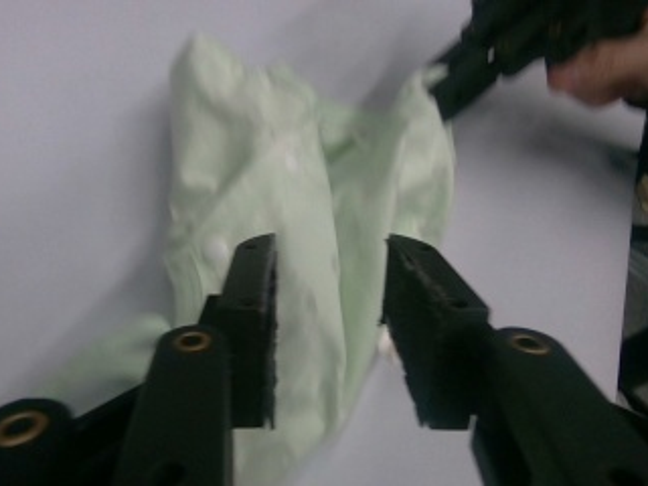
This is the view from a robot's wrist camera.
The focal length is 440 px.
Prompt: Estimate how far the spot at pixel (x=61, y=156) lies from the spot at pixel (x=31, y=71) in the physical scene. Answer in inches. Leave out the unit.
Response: 2.1

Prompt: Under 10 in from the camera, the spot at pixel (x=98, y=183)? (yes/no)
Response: Yes

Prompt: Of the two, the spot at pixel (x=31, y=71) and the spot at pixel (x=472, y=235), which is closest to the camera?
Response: spot at pixel (x=31, y=71)

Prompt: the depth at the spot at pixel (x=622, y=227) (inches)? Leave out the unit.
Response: 12.8

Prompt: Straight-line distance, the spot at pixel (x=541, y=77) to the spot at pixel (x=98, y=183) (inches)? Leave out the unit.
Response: 14.2

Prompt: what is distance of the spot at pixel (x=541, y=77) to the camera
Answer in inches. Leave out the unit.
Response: 15.0

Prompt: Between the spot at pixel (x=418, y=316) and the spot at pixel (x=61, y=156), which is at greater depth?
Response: spot at pixel (x=61, y=156)

